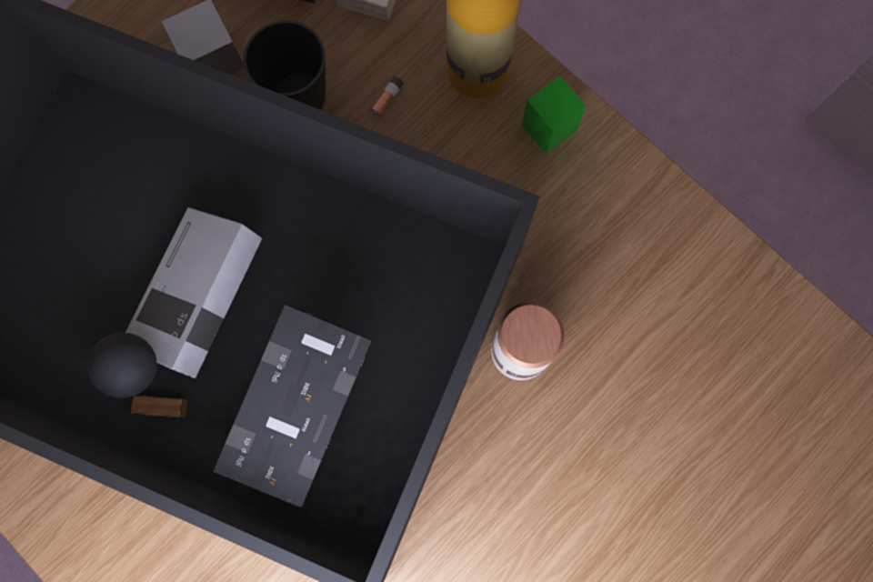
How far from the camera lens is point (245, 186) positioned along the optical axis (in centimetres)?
97.7

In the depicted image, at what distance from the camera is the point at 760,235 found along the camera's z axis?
1.78 m

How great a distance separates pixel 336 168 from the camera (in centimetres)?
94.1

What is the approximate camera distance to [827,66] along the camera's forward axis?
186.1cm

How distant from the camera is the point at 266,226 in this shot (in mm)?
967

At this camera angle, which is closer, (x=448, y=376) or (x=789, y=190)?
(x=448, y=376)

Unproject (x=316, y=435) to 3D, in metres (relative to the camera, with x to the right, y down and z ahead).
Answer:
(-0.116, 0.139, 0.808)

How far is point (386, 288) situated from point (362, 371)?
98 millimetres

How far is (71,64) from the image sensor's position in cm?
97.7

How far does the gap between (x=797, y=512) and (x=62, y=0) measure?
1846 mm

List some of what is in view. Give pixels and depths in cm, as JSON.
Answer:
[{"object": "box", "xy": [194, 289], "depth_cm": 89.1}]

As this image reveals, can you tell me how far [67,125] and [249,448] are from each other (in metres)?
0.48

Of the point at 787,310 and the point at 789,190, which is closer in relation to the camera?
the point at 787,310

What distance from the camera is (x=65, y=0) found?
6.292 feet

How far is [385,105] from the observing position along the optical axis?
3.238 feet

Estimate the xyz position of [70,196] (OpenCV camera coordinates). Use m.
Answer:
(-0.428, -0.110, 0.977)

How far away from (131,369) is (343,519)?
0.892ft

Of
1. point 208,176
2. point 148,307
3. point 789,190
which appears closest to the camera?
point 148,307
